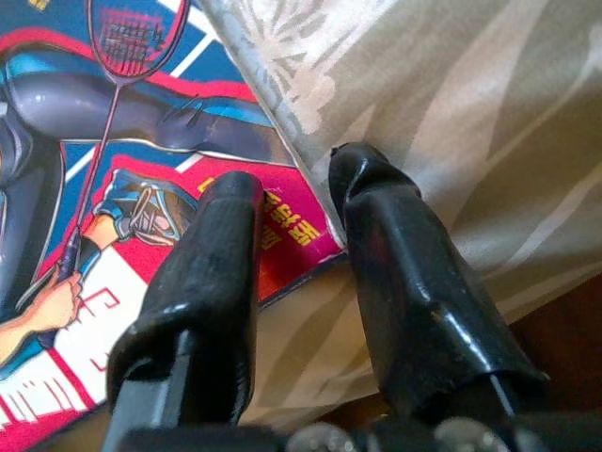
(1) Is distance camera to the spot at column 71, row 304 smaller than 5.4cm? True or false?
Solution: false
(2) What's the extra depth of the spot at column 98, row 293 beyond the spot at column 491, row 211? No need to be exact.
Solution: 3cm
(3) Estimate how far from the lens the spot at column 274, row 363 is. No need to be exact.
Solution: 12cm
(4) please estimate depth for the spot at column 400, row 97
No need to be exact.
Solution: 10cm
